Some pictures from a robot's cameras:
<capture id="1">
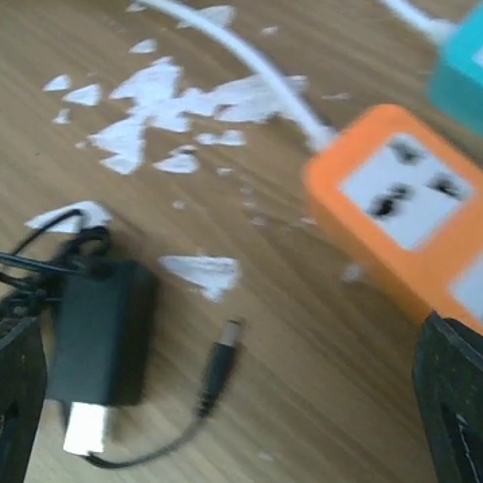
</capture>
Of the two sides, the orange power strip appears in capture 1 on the right.
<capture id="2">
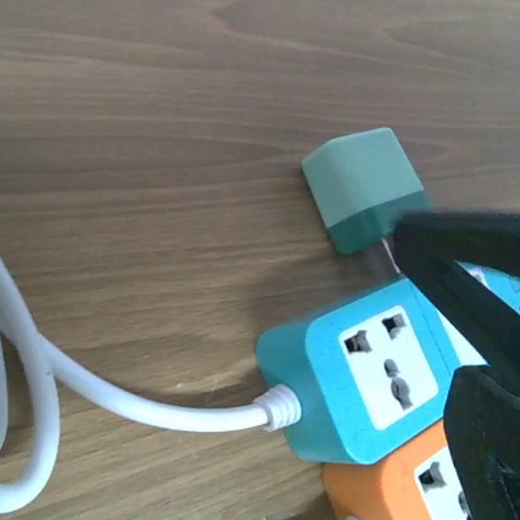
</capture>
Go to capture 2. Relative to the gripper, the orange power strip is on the right.
